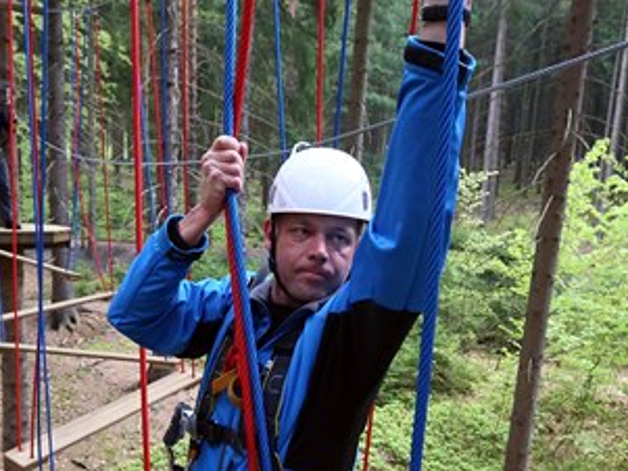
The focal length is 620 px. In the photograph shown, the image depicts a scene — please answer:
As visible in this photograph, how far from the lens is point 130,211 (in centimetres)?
1726

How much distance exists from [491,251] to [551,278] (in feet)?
15.0

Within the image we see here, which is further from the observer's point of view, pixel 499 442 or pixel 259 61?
pixel 259 61

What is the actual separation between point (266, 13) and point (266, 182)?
19.4 ft

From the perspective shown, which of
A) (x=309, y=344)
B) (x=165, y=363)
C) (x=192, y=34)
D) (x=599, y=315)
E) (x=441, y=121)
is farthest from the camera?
(x=192, y=34)

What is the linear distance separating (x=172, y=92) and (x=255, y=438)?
6.89 meters

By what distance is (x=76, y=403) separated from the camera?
293 inches

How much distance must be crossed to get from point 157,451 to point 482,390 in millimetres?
3887

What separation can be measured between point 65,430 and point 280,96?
2.00 m

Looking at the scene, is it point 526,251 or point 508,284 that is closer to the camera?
point 526,251

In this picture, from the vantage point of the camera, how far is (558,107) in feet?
13.9

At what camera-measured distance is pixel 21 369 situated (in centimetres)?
467

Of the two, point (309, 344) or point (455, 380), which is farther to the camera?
point (455, 380)

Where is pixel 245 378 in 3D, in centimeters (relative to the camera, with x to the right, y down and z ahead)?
(-11, 23, 104)

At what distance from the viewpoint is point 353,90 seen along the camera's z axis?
21.4ft

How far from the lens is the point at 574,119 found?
412 cm

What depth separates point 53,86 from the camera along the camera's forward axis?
29.0ft

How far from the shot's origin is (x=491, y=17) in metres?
17.8

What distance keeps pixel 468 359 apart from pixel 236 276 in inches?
315

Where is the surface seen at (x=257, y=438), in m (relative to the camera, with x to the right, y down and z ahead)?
(-0.09, 0.34, 1.04)

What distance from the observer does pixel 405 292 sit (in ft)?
2.89

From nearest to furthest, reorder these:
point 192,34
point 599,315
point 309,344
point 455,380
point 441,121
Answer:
point 441,121 < point 309,344 < point 599,315 < point 455,380 < point 192,34

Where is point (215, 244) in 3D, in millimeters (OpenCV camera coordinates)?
(-1807, 194, 12470)
